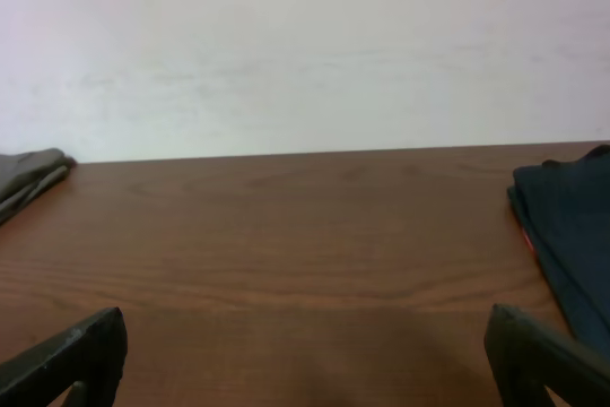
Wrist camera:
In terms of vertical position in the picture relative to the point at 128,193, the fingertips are further down.
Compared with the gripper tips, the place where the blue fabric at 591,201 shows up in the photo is higher.
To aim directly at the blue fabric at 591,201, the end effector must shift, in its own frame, down.
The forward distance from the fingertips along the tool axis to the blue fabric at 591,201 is 27.8 cm.
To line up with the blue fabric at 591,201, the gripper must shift right.
